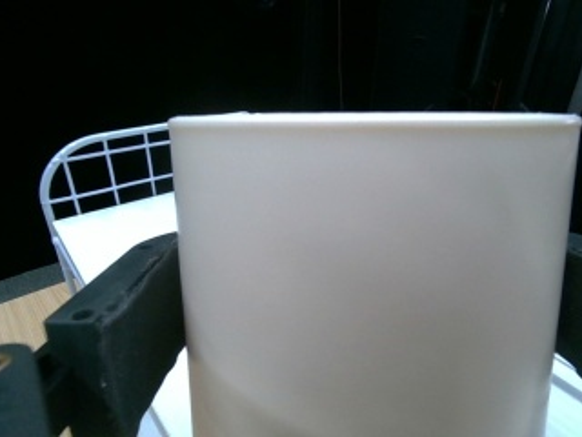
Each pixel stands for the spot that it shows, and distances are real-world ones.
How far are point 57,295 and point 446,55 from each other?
59.96 inches

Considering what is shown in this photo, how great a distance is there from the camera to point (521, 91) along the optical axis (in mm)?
1270

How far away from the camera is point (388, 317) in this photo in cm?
6.0

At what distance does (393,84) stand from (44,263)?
4.731ft

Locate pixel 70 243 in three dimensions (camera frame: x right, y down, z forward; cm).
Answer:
(-13.0, 1.5, 24.5)

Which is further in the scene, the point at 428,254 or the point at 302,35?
the point at 302,35

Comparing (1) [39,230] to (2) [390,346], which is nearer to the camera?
(2) [390,346]

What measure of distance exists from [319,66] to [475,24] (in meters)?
0.70

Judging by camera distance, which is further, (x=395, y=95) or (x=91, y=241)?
(x=395, y=95)

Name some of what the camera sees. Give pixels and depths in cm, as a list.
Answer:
- upright cup (370, 274): 5.9 cm

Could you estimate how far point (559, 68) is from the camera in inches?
59.26

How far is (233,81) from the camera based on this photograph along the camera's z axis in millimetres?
1426

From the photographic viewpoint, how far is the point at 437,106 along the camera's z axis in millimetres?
1605

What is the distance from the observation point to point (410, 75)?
149.2cm

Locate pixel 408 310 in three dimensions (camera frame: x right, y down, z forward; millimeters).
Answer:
(18, 14, 59)

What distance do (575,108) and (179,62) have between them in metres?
1.63

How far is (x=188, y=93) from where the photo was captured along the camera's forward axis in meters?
1.38

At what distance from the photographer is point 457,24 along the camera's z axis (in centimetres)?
144.7
